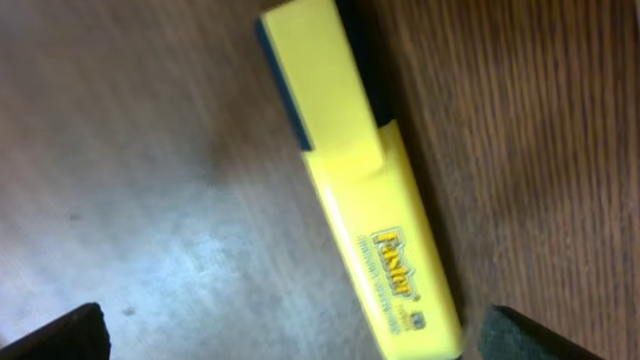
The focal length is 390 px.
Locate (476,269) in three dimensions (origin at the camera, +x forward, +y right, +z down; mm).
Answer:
(123, 48, 27)

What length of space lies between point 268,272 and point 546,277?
8.6 cm

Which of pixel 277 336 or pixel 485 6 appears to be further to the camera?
pixel 277 336

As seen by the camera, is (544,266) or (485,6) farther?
(544,266)

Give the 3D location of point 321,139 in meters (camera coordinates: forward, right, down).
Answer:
(0.092, 0.000, -0.010)

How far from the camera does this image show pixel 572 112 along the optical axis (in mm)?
103

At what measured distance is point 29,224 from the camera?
130 millimetres

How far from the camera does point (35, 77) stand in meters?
0.110

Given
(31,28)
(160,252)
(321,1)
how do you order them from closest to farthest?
(321,1) → (31,28) → (160,252)

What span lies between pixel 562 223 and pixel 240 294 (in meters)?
0.102

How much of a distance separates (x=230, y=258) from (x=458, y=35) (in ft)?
0.307

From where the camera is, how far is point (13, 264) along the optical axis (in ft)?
0.451

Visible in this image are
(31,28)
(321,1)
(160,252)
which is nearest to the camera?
(321,1)

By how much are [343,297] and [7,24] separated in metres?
0.130

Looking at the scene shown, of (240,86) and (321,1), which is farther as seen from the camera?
(240,86)

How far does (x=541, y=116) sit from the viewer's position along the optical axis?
0.340 ft

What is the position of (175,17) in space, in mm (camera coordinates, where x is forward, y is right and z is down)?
(101, -38, -43)

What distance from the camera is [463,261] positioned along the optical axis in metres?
0.122

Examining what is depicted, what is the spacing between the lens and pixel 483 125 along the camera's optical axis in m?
0.105

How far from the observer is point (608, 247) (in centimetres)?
11.7

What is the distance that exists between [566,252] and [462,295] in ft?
0.106

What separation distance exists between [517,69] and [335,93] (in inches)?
1.89

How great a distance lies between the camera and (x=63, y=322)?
0.076 metres
